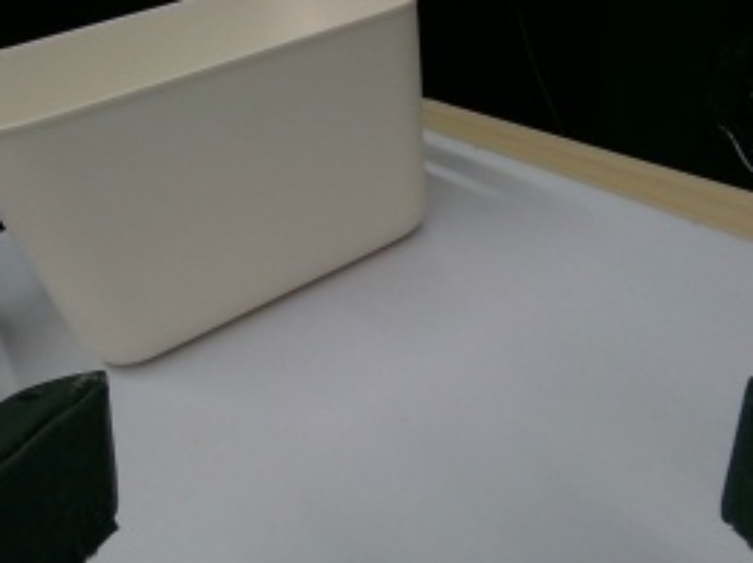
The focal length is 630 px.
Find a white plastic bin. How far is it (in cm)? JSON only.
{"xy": [188, 136], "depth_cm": 29.9}
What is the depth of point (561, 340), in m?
0.322
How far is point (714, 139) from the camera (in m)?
1.347
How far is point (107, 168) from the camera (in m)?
0.286
